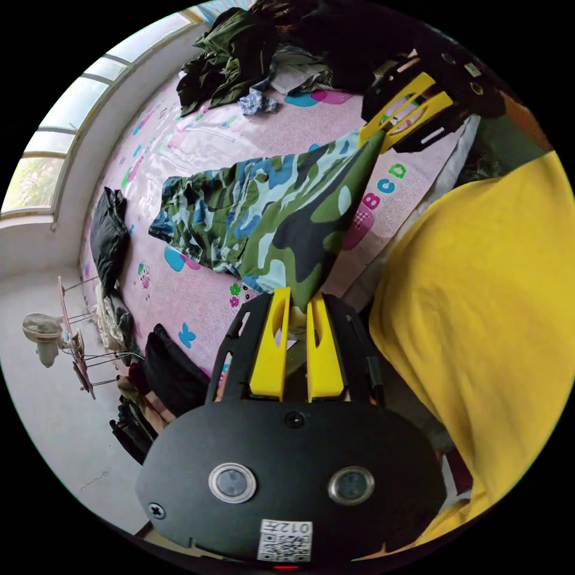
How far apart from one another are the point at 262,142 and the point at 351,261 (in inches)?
20.10

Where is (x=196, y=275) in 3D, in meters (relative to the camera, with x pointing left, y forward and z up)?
(0.350, 0.569, 0.062)

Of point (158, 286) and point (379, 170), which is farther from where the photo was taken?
point (158, 286)

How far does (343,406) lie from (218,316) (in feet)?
1.93

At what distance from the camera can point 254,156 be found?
45.4cm

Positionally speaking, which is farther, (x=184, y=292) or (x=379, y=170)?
(x=184, y=292)

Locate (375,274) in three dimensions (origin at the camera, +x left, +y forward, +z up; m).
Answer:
(-0.238, 0.432, 0.052)

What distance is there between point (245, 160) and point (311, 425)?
669 millimetres

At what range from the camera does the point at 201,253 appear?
481mm

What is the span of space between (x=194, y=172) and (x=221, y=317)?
0.60 m

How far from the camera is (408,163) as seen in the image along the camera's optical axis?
0.34 meters

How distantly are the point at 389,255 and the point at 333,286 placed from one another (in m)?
0.18

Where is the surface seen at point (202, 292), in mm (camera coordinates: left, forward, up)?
(321, 572, 0)

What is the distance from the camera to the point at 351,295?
17.99 inches

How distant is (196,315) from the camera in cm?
59.4

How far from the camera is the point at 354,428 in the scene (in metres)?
0.04

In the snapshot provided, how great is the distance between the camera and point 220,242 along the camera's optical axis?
47.0cm

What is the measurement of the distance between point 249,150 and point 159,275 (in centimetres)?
63.5

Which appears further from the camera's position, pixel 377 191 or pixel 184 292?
pixel 184 292

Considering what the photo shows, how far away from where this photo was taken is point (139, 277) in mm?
661

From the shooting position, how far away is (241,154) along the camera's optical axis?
1.511 ft
